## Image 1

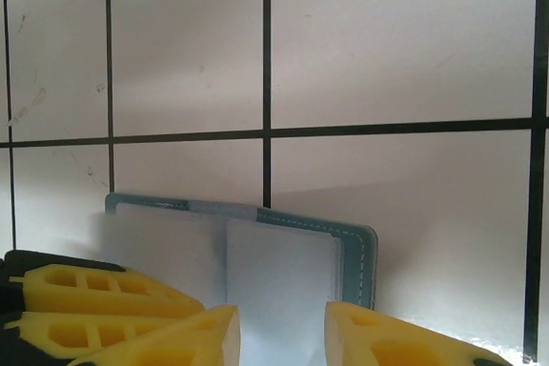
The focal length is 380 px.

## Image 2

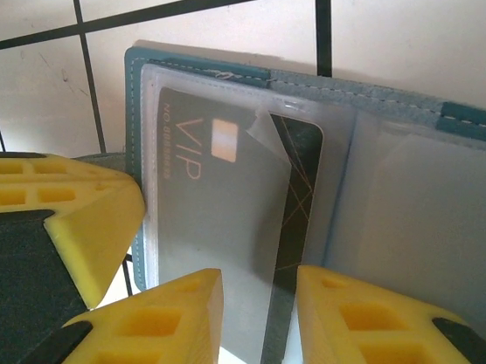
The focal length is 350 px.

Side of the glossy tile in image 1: right.
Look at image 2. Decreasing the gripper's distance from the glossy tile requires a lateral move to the left.
